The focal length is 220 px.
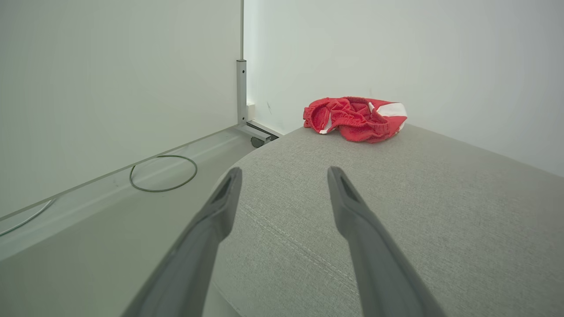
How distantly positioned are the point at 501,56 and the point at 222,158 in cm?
98.5

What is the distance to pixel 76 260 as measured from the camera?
0.51m

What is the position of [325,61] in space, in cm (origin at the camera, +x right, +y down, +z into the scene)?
(16.3, -39.9, 79.2)

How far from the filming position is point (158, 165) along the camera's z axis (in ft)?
2.84

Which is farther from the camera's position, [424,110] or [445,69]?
[424,110]

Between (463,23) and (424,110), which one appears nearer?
(463,23)

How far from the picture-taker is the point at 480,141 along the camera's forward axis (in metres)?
0.59

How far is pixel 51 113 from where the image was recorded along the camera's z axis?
1.709 ft

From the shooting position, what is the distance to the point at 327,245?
0.24 m

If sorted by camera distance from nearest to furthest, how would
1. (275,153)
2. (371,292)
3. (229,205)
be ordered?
(371,292)
(229,205)
(275,153)

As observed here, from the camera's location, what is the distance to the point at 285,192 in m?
0.30

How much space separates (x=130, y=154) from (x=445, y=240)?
34.22 inches

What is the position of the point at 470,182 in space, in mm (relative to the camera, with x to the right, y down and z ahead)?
(287, 21, 315)

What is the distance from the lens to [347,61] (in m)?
0.75

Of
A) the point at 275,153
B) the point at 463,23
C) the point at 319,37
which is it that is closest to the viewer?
the point at 275,153

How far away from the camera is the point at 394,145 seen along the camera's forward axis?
1.313 ft

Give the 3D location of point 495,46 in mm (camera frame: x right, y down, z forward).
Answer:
(544, -310, 510)

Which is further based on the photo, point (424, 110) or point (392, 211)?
point (424, 110)

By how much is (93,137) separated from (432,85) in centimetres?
102.1

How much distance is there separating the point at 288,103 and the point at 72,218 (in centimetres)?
86.0

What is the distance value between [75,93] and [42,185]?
271 mm

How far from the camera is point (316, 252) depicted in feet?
0.77

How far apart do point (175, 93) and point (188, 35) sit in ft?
0.67
